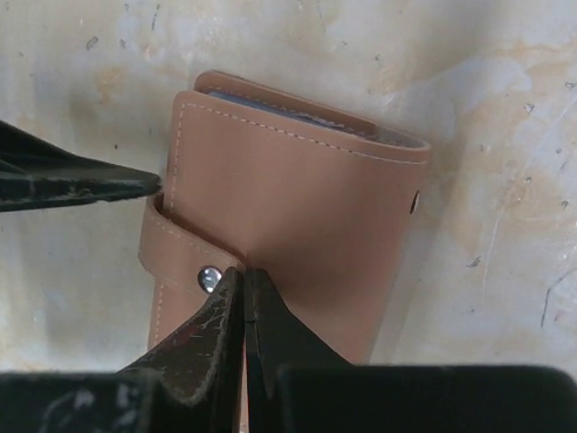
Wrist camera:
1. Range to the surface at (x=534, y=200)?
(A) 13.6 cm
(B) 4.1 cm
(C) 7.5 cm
A
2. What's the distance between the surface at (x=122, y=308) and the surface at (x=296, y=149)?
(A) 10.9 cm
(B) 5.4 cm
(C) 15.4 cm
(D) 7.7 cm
A
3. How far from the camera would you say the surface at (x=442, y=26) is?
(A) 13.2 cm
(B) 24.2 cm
A
